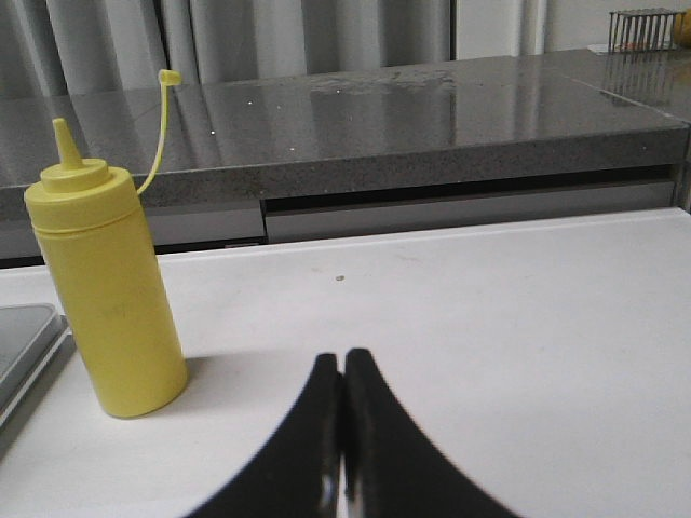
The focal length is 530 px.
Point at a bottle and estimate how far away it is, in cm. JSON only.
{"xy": [92, 232], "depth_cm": 30.8}
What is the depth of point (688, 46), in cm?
101.4
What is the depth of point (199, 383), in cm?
39.9
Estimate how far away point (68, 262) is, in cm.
31.1
